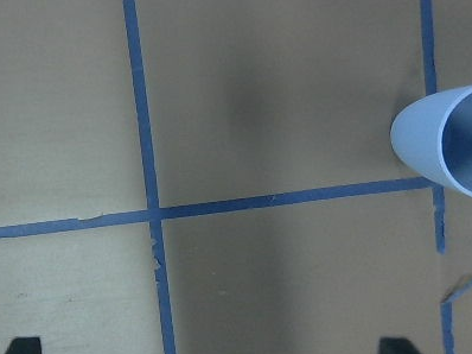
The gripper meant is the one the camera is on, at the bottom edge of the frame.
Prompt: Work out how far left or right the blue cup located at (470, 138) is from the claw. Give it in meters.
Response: right by 0.236 meters

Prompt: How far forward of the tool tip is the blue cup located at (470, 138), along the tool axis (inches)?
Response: 11.7 inches

